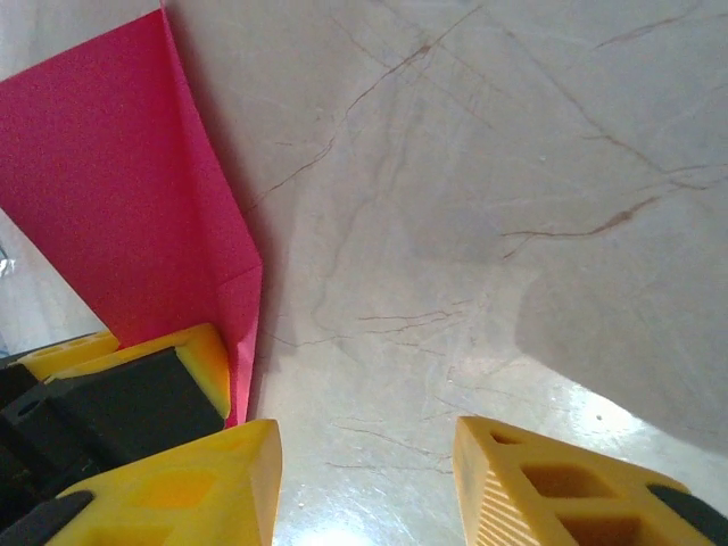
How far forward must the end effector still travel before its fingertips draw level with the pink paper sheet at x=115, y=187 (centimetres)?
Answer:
9.2 cm.
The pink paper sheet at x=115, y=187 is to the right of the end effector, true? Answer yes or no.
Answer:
No.
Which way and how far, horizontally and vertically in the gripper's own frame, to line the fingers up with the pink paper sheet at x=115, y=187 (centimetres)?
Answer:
Left by 9.1 cm and up by 2.9 cm.
